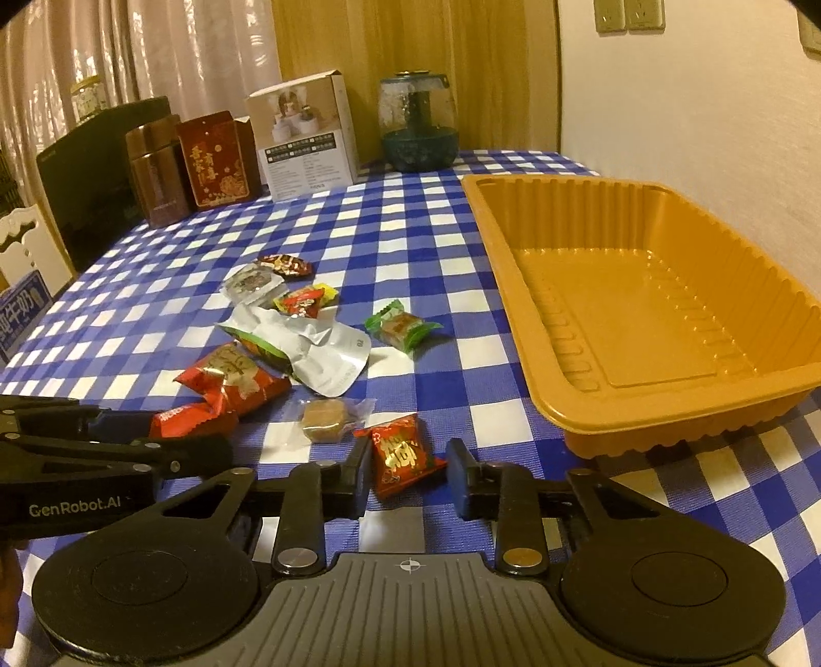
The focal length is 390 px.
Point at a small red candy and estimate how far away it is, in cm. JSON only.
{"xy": [402, 456], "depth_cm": 14.6}
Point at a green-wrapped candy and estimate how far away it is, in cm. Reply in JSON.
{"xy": [403, 328], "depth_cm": 23.3}
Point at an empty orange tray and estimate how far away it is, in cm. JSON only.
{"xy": [641, 313], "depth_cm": 24.3}
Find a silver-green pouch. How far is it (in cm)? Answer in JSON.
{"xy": [303, 344], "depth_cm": 22.2}
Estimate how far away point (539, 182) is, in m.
0.296
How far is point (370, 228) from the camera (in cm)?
40.1
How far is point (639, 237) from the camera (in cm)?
30.8
